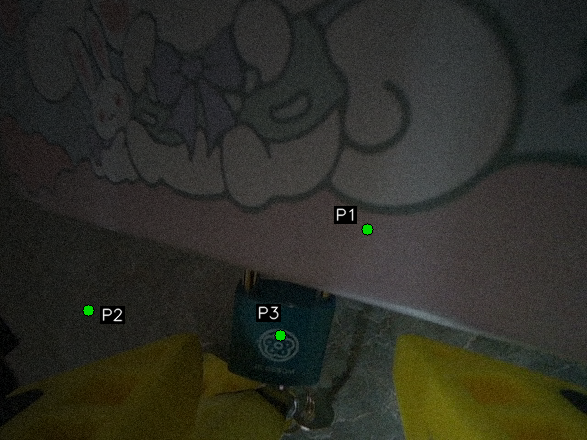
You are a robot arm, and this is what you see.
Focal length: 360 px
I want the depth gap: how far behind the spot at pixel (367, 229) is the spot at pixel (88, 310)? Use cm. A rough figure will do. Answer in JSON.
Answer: {"result_cm": 21}
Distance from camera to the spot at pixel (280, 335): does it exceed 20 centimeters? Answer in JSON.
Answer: {"result": false}
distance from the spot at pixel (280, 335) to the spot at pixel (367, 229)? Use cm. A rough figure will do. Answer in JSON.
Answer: {"result_cm": 5}
